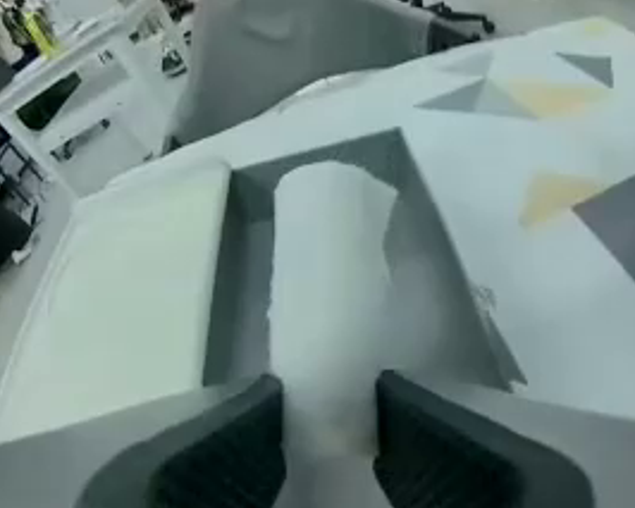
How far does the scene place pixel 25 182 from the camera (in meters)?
2.52

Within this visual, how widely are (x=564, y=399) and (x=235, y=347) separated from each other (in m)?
0.18

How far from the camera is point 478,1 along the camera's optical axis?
183.0cm

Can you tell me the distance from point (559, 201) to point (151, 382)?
0.27m

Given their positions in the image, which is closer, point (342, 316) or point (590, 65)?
point (342, 316)

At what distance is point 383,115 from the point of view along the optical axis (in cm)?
33.4

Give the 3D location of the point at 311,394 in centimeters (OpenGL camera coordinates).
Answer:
(-0.2, -3.7, -9.4)

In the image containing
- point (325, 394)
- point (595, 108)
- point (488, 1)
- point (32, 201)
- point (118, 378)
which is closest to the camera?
point (325, 394)

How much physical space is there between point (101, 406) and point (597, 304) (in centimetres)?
26.9

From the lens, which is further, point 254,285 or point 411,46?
point 411,46

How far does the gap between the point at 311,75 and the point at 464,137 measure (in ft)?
1.62

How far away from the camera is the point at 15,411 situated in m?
0.17

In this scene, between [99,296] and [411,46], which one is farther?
[411,46]

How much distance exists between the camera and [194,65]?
0.59 metres

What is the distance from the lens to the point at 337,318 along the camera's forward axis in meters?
0.10

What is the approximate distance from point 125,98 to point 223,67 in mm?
673

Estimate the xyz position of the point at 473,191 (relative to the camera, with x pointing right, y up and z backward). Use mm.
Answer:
(115, 44, -249)

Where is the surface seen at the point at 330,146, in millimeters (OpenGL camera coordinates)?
(9, 72, -233)

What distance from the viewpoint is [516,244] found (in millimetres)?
216

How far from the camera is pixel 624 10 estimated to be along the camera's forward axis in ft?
4.39

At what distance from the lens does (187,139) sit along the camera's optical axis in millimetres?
566

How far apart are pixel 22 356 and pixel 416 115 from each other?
369 millimetres

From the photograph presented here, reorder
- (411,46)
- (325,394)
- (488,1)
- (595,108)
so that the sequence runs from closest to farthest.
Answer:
(325,394)
(595,108)
(411,46)
(488,1)
